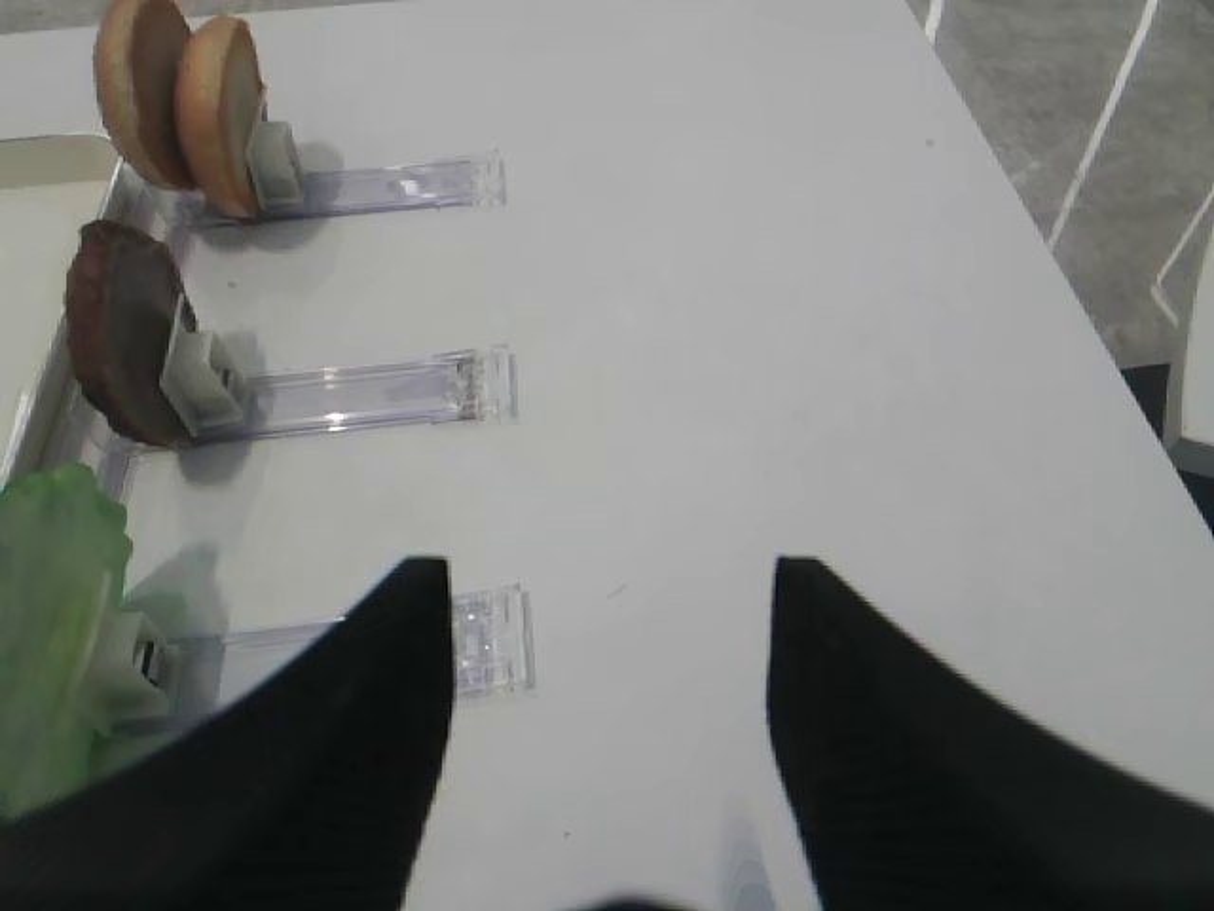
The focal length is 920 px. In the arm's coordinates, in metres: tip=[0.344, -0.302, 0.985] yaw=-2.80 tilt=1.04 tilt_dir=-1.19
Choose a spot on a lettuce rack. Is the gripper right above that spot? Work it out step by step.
Lettuce rack: pixel (486, 638)
Going straight down, the gripper lands: below the image
Gap right in the image ≈ -0.057 m
Gap up in the image ≈ 0.094 m
Image right, in the arm's axes = (cos(yaw), sin(yaw)) = (cos(-2.80), sin(-2.80)) = (-0.942, -0.335)
Image up, in the arm's axes = (-sin(yaw), cos(yaw)) = (0.335, -0.942)
Move = gap right * image right + gap up * image up = -0.057 * (-0.942, -0.335) + 0.094 * (0.335, -0.942) = (0.085, -0.069) m
Target = tip + move = (0.344, -0.302) + (0.085, -0.069) = (0.429, -0.371) m
Length of the move = sqrt(0.085^2 + (-0.069)^2) = 0.109 m
Lined up (within 0.02 m)? 0.109 >= 0.02, so no
